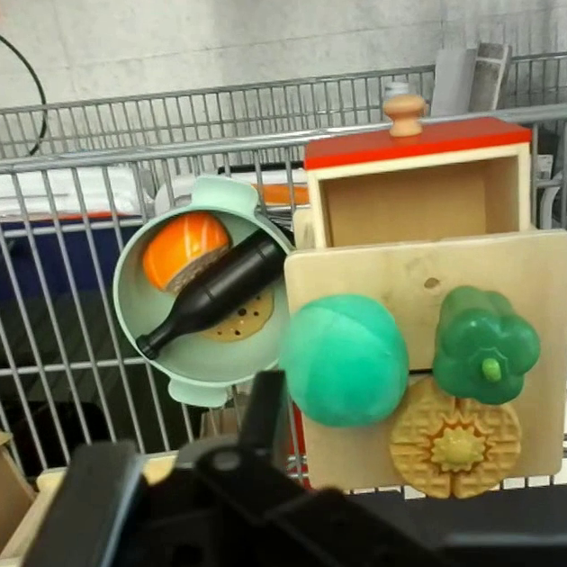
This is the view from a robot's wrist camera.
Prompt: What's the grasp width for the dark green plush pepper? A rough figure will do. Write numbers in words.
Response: five centimetres

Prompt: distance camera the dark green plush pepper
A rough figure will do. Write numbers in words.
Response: twenty-nine centimetres

